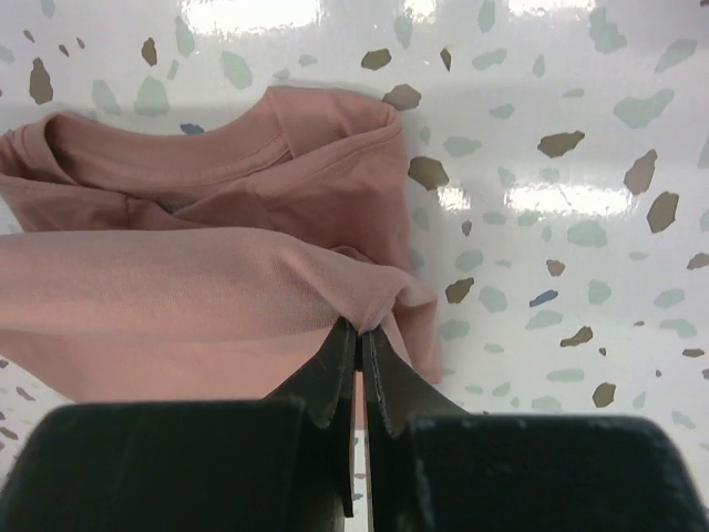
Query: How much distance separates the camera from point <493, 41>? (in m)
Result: ~0.185 metres
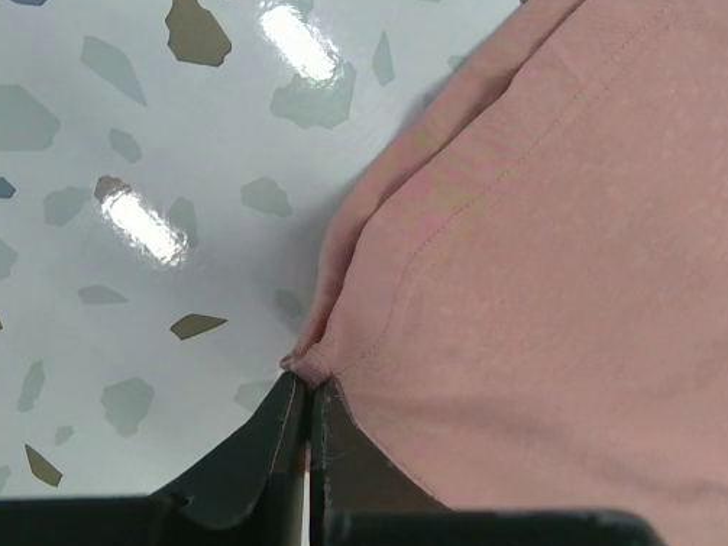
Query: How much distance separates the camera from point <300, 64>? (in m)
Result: ~0.175 metres
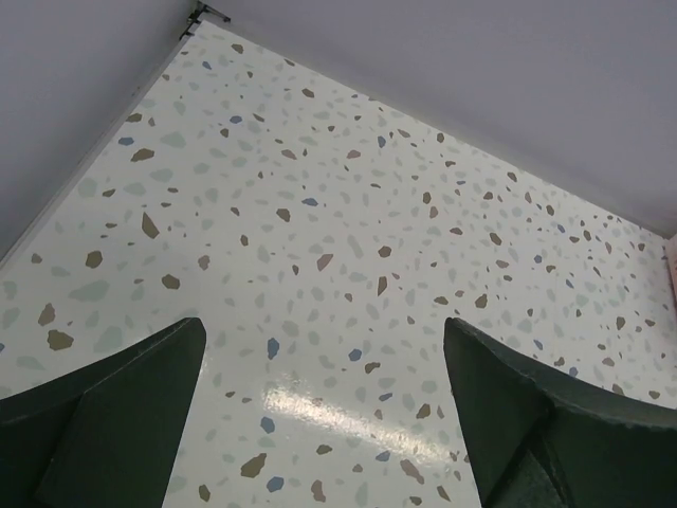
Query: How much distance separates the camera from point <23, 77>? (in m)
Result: ~0.355 metres
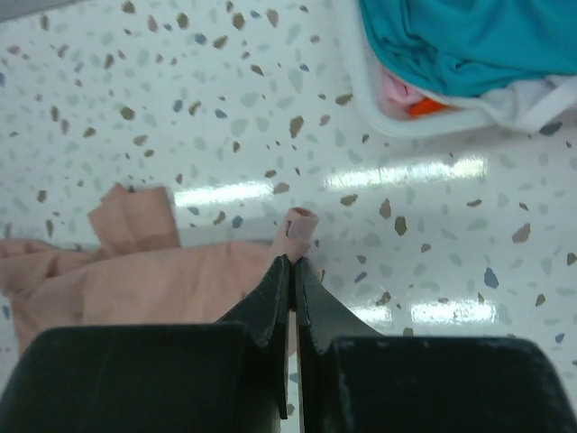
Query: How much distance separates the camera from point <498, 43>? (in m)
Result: ~0.245 metres
